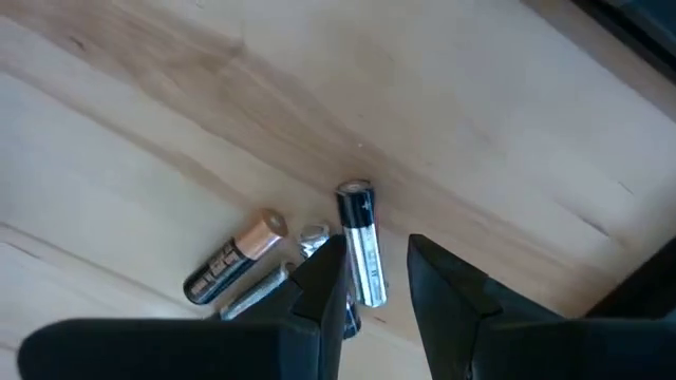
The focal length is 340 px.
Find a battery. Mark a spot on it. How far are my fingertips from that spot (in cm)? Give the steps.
Where the fingertips would meet: pixel (375, 252), depth ≈ 10.9 cm
Battery: pixel (355, 194), depth ≈ 12.1 cm
Ahead = object depth − fingertip depth = 12.1 − 10.9 = 1.2 cm
Right of the fingertips ≈ -0.6 cm
Down from the fingertips ≈ -1.8 cm
Straight-line distance = √(ahead² + right² + down²) = √(1.2² + (-0.6)² + (-1.8)²) = 2.2 cm
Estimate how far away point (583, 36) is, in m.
0.109
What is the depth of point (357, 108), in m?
0.119
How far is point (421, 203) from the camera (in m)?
0.132
